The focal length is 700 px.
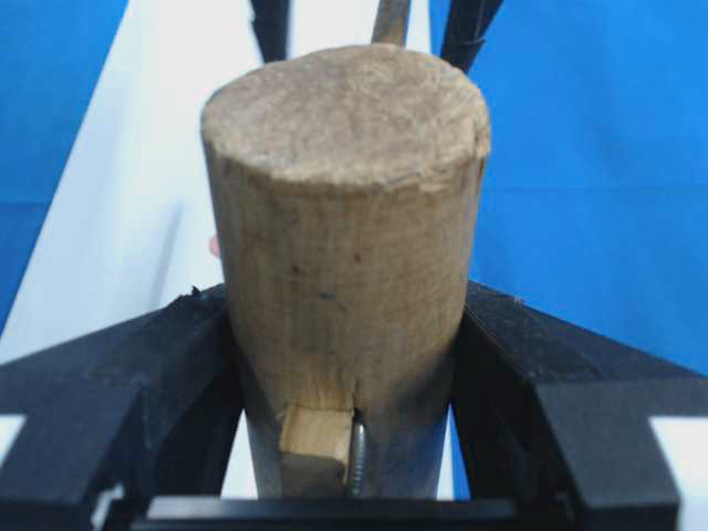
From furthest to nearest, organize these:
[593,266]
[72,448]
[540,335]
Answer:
[593,266]
[540,335]
[72,448]

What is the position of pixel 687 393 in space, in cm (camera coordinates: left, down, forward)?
(-4.5, 1.7, 9.0)

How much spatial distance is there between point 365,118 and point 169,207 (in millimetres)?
330

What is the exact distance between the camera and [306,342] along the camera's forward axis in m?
0.104

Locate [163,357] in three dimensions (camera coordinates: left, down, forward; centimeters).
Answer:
(2.7, 1.4, 10.5)

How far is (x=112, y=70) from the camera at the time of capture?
491 millimetres

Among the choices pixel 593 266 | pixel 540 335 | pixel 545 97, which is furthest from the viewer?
pixel 545 97

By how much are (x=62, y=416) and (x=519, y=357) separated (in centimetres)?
6.4

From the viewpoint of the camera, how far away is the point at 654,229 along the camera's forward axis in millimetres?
386

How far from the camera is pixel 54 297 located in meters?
0.374

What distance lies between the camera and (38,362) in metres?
0.100

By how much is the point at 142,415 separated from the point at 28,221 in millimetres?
360

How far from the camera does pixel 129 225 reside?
402 mm

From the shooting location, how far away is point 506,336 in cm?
11.3

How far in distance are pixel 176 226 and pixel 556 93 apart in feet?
0.840

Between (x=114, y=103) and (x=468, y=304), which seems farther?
(x=114, y=103)

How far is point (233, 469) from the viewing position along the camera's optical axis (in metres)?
0.294

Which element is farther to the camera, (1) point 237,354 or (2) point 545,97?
(2) point 545,97

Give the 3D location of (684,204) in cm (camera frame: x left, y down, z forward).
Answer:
(-19.3, -3.2, 39.6)

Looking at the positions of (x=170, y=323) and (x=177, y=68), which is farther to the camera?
(x=177, y=68)

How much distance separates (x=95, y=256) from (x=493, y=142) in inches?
9.61

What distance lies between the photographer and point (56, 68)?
1.638 ft

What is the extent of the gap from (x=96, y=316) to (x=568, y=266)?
0.249 m
